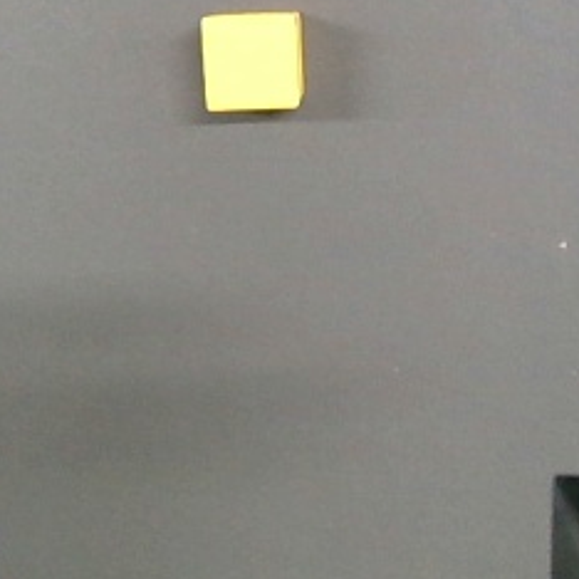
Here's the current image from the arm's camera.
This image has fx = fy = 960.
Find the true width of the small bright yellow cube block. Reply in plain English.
roughly 5.2 cm
